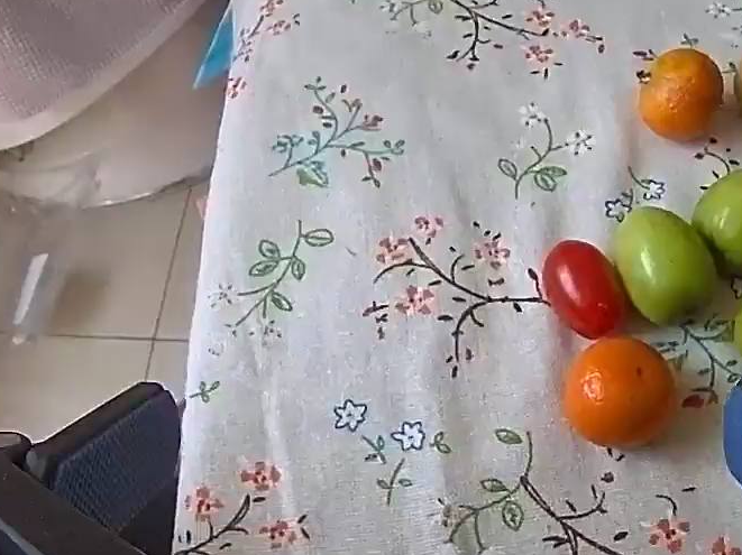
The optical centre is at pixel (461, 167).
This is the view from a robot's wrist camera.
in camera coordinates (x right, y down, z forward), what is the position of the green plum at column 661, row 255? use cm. (5.8, 1.9, 22.8)
